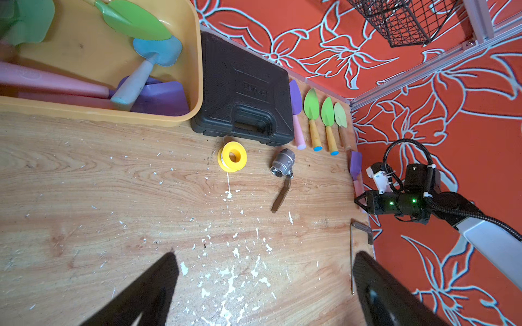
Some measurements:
Q: Roughly where is the yellow tape roll relative to the camera, in cm? Use x right, y down, z forward for the axes and give x, y, z.
A: (-6.6, 1.5, 37.2)
Q: Give the 3D coordinates of the pale pink handle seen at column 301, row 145 relative to the camera origin, in cm, with the axis convention x right, y down, z forward.
A: (10.3, -3.1, 49.5)
